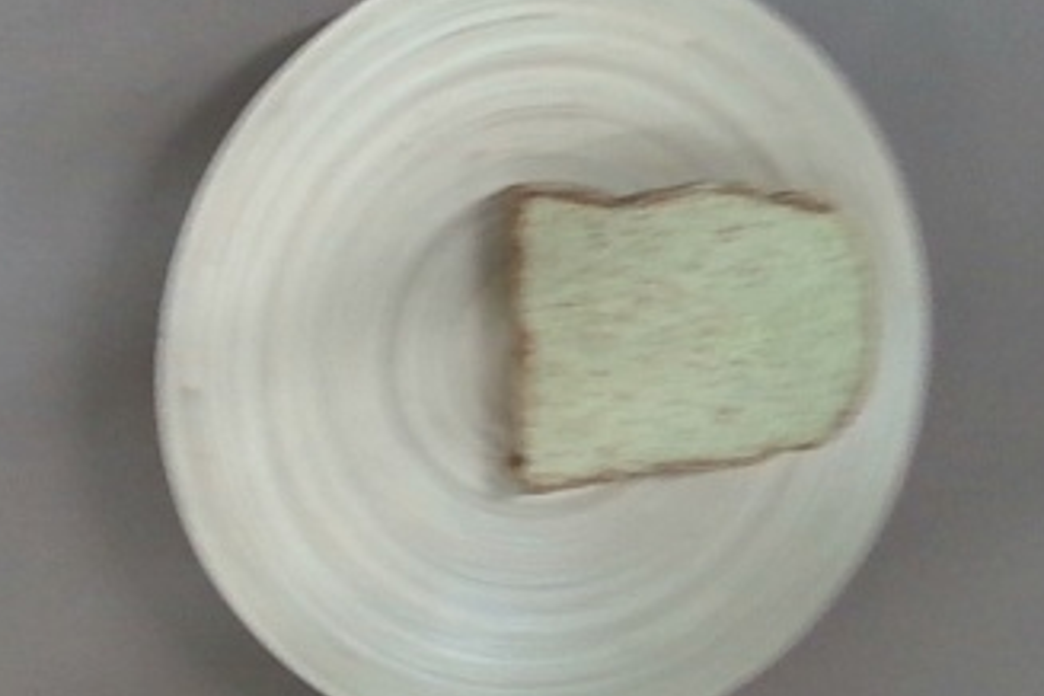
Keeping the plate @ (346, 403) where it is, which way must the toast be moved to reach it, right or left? Left.
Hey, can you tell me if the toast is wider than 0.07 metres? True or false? True.
